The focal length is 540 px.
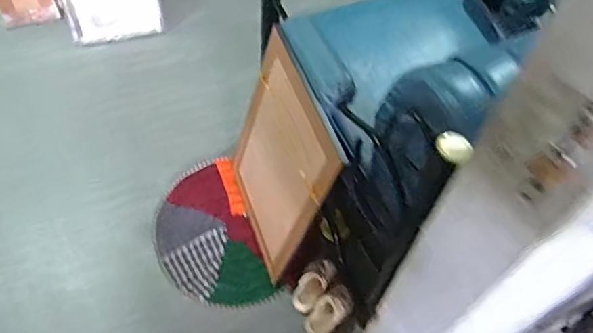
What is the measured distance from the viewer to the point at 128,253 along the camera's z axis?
1.536m

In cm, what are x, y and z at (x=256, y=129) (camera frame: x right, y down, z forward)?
(-11.2, -10.3, 149.5)

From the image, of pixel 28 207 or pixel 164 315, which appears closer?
pixel 164 315

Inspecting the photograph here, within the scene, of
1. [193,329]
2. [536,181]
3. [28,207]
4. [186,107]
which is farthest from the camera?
[186,107]

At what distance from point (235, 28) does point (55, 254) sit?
1.056 metres

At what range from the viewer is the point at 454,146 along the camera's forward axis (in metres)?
0.798

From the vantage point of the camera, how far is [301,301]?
4.844 feet

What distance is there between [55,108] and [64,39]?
1.112 ft

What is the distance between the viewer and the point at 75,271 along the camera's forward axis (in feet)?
4.926

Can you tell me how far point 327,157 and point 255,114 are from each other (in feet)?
1.420

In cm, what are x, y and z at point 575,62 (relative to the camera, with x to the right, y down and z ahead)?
(24.4, -9.1, 46.9)

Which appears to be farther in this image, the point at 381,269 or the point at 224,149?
the point at 224,149

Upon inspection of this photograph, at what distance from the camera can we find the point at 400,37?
145.6 cm

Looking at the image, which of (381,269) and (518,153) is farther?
(381,269)

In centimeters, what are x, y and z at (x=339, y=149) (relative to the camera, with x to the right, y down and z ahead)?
(8.7, -3.4, 108.9)

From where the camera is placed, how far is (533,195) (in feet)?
1.858

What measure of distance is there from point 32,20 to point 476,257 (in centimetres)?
193.1

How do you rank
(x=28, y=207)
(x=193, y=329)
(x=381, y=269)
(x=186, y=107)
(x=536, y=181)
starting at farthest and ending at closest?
(x=186, y=107), (x=28, y=207), (x=193, y=329), (x=381, y=269), (x=536, y=181)

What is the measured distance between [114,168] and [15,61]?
0.706m

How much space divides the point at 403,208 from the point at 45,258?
40.76 inches

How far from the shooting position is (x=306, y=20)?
51.93 inches

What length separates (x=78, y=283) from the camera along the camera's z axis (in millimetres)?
1480

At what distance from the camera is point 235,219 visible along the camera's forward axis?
1.641m
